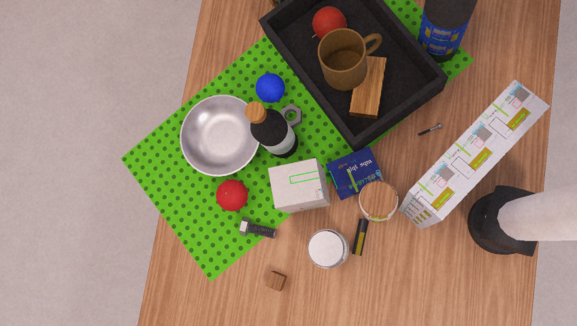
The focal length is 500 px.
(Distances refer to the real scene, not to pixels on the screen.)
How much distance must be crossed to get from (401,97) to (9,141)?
1853 millimetres

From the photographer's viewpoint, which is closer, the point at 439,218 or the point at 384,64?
the point at 439,218

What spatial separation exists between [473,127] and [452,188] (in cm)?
8.0

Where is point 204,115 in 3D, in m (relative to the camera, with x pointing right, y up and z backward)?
(-0.166, 0.094, -0.987)

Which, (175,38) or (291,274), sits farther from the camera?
(175,38)

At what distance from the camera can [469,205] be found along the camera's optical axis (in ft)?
2.90

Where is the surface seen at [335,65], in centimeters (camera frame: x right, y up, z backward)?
(8.8, 18.3, -93.4)

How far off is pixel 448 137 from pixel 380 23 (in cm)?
25.5

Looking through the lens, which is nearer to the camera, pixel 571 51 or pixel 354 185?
pixel 354 185

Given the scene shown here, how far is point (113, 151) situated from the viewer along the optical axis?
2046mm

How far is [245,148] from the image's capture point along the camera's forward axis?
3.169 ft

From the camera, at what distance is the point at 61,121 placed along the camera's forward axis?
211.2cm

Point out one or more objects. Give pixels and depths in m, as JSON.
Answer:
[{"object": "bowl", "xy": [218, 136], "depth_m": 0.984}, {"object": "bolt", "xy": [256, 229], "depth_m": 0.920}, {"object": "jar", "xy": [378, 201], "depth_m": 0.766}]

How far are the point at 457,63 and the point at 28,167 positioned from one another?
6.048 feet

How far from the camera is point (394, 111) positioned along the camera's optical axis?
86.0cm

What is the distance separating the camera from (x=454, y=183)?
0.60 m

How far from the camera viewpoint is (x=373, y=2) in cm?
91.4

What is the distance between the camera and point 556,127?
1764 mm
